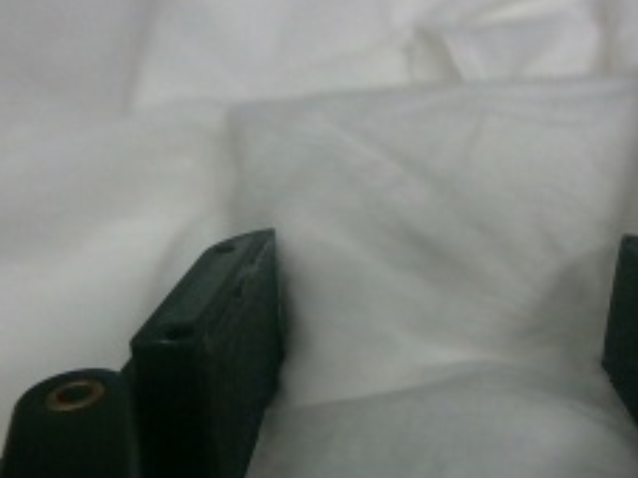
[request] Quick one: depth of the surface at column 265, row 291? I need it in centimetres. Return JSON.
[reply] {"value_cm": 11}
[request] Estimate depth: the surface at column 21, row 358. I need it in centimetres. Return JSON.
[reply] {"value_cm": 13}
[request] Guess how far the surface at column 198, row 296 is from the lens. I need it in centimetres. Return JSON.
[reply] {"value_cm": 9}
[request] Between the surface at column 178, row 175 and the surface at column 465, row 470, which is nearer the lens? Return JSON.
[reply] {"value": "surface at column 465, row 470"}
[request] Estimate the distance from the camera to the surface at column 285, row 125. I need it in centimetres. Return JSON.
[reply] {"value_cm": 15}
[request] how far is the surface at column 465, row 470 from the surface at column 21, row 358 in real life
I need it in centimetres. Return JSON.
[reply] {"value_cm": 9}
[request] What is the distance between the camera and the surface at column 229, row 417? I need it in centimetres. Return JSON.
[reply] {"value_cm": 8}
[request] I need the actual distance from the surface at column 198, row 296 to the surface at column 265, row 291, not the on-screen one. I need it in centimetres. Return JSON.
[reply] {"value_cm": 2}
